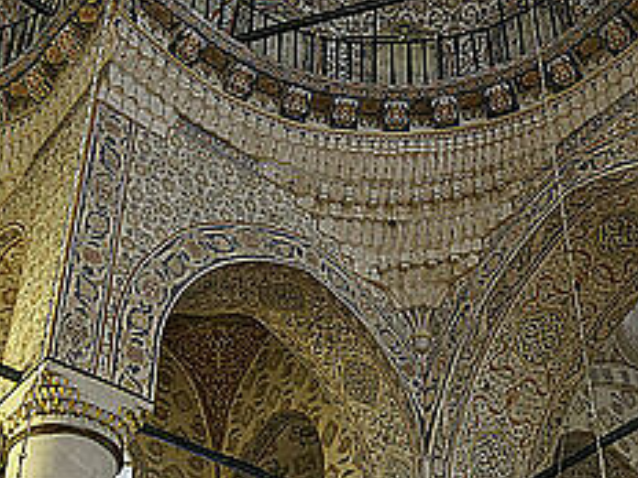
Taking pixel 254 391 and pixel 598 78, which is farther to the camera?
pixel 254 391

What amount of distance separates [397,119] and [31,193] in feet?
9.48

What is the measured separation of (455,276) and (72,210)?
3.05 metres

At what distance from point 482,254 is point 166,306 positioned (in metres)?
2.65

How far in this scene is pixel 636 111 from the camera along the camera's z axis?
27.4 ft

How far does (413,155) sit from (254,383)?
2.63m

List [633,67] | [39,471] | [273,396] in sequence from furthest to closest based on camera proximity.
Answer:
[273,396] → [633,67] → [39,471]

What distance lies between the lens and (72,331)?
23.6 ft

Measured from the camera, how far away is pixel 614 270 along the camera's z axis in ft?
29.2

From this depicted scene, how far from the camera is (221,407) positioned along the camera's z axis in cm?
1060

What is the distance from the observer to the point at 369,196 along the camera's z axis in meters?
9.31

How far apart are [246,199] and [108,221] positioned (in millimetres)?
1298

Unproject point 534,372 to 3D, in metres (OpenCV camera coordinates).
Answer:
(1.72, 1.06, 8.97)

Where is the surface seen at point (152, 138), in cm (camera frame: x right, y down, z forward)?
(-117, -71, 847)

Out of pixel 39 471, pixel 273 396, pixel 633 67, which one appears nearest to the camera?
pixel 39 471

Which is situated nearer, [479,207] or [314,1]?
[479,207]

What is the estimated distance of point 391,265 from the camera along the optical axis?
9.22 metres

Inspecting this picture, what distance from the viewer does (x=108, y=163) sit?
8.09 metres

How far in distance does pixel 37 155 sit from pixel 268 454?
3.44 m

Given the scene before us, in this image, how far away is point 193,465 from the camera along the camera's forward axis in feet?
33.2

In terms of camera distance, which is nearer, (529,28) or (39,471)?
(39,471)

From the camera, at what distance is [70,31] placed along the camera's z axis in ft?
29.0

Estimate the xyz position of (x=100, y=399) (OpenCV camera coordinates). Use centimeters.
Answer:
(-130, 97, 702)
